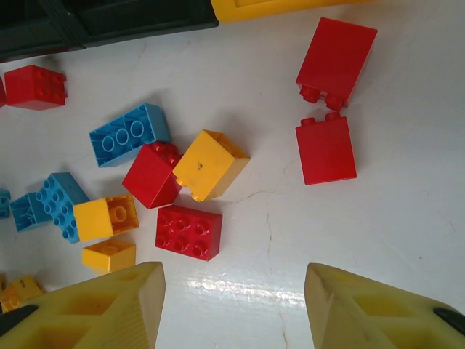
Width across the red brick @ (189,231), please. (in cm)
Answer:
3.4
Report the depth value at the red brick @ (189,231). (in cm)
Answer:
21.4
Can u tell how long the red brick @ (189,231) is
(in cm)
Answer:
5.2
